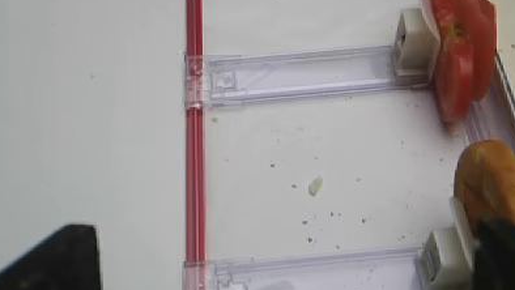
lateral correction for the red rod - left
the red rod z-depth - 38 centimetres
